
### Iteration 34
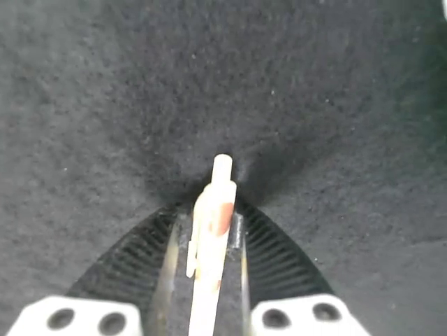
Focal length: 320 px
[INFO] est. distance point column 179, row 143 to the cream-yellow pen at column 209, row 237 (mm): 39

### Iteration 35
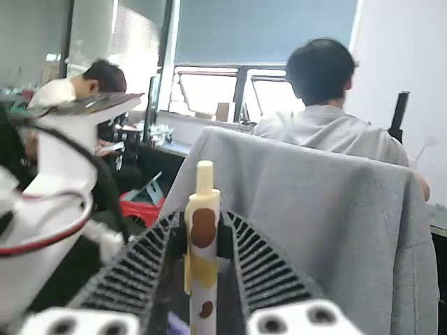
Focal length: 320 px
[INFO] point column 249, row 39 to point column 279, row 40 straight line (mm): 257
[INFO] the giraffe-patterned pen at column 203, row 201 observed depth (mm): 121
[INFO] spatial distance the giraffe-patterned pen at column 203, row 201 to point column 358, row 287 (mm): 516

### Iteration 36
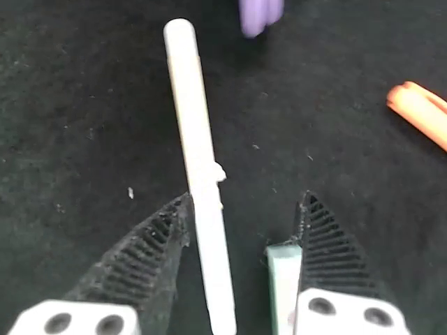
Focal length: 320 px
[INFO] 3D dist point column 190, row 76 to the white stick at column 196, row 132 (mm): 25
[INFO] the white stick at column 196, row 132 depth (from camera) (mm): 143

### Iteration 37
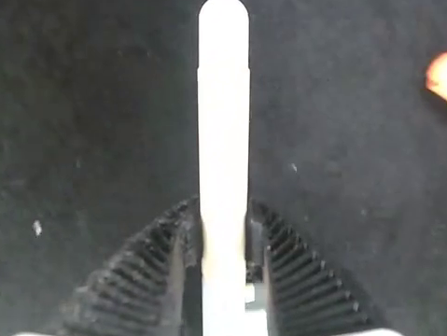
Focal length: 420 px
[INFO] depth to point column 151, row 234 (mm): 115
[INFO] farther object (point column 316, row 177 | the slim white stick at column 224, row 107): point column 316, row 177
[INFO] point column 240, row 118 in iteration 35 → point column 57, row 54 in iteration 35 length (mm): 1849
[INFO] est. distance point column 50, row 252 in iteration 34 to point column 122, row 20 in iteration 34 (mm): 100
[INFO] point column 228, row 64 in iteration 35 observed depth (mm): 2642
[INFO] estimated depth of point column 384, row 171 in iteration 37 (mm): 137
